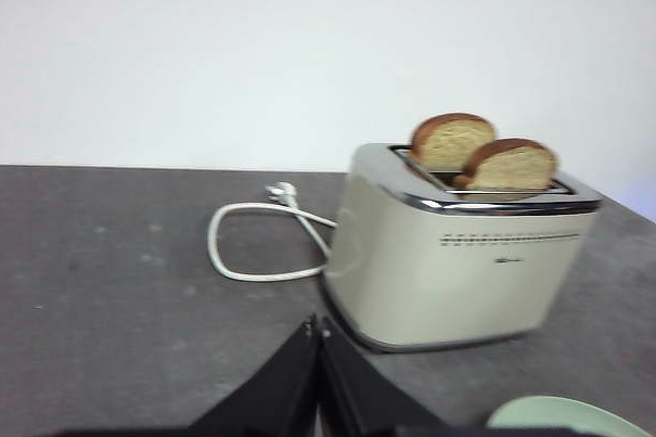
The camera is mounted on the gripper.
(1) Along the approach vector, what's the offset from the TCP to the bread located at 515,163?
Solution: About 332 millimetres.
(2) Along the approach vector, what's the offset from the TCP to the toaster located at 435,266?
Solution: About 291 millimetres.
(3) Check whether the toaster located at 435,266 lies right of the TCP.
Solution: yes
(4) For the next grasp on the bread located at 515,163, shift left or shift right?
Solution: Right!
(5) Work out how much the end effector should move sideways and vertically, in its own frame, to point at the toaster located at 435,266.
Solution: Right: 107 millimetres, down: 111 millimetres.
